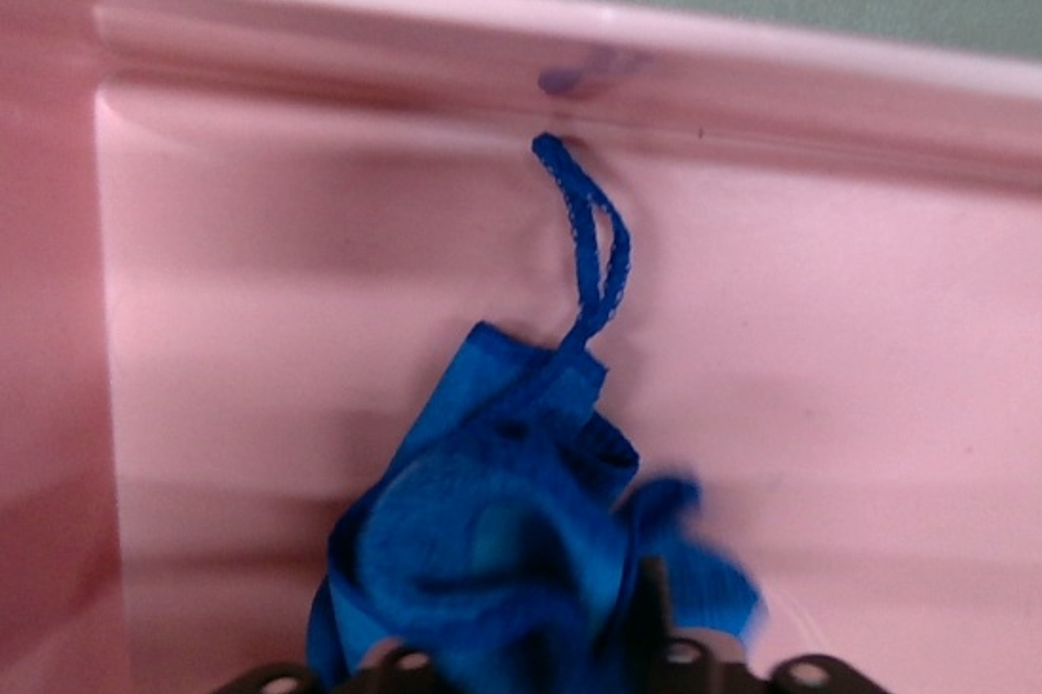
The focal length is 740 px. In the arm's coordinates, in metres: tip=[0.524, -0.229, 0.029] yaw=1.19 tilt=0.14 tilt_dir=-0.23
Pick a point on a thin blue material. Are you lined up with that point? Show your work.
Thin blue material: at (504, 575)
Going straight down, the gripper lands at: (564, 597)
Offset right in the image ≈ -0.013 m
Offset up in the image ≈ 0.010 m
Image right, in the arm's axes = (cos(yaw), sin(yaw)) = (cos(1.19), sin(1.19)) = (0.372, 0.928)
Image up, in the arm's axes = (-sin(yaw), cos(yaw)) = (-0.928, 0.372)
Move = offset right × image right + offset up × image up = -0.013 × (0.372, 0.928) + 0.010 × (-0.928, 0.372) = (-0.014, -0.008) m
New position = tip + move = (0.524, -0.229) + (-0.014, -0.008) = (0.510, -0.237) m
Distance to move = √((-0.014)² + (-0.008)²) = 0.016 m
Lined up (within 0.02 m)? 0.016 < 0.02, so yes
